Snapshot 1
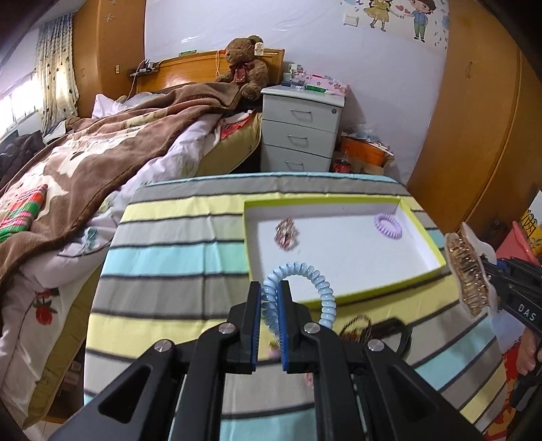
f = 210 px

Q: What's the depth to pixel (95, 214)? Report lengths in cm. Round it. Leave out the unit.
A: 37
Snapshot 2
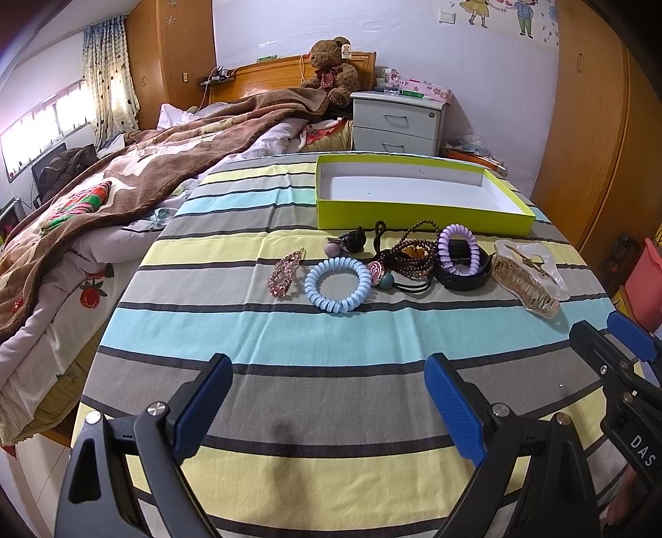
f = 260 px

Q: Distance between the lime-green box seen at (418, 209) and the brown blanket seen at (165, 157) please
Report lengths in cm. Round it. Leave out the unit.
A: 82
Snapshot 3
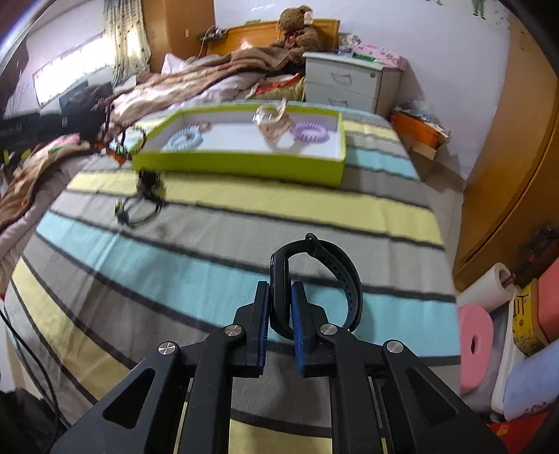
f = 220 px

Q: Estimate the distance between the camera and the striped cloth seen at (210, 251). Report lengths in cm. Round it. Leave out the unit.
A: 17
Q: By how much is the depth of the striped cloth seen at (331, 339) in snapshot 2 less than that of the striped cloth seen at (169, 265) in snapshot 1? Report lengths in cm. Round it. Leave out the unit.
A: 6
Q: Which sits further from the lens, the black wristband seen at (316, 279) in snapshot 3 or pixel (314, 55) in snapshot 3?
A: pixel (314, 55) in snapshot 3
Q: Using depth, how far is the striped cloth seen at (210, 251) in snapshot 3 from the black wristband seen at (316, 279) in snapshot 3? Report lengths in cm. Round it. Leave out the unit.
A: 9
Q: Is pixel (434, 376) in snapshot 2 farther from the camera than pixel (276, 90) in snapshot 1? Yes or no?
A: No.
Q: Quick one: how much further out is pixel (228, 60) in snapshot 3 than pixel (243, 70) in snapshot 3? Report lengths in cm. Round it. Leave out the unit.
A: 23
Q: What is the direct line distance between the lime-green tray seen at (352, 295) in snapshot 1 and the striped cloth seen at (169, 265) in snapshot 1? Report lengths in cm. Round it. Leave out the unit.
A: 21
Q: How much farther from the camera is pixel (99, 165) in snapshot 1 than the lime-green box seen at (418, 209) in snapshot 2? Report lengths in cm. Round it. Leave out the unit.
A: 24
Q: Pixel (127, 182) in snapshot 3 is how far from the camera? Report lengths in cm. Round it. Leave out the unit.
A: 24
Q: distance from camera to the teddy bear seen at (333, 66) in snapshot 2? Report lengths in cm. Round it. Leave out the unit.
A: 94
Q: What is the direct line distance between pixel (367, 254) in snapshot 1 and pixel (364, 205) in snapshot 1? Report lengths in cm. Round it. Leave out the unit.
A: 9
